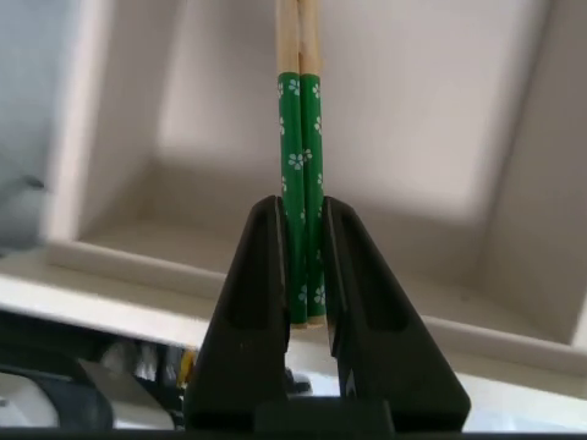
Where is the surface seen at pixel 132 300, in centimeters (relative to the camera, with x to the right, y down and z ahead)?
(-9.1, 4.5, 22.1)

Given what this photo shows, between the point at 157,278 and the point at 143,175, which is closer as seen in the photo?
the point at 157,278

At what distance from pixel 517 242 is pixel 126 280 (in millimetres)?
307

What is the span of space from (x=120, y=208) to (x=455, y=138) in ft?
1.018

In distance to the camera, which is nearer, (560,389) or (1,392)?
(560,389)

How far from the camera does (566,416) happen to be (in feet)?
0.714

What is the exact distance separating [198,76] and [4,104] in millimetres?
589

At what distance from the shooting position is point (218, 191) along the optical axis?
15.42 inches

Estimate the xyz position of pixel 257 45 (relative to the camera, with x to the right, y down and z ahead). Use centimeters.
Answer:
(-3.4, -16.3, 37.2)

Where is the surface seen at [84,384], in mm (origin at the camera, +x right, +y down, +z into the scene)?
(-178, 140, 331)

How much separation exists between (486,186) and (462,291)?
4.10 inches

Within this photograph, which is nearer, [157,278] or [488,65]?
[157,278]

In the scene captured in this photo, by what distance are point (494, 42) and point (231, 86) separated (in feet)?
0.807

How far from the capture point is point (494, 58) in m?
0.378

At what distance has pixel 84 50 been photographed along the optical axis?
23.1 cm

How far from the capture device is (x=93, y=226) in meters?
0.273

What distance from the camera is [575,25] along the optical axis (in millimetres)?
320

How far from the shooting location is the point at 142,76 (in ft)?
1.014

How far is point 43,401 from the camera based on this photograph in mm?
324

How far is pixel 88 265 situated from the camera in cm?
24.6

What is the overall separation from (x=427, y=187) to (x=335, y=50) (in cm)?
15.7
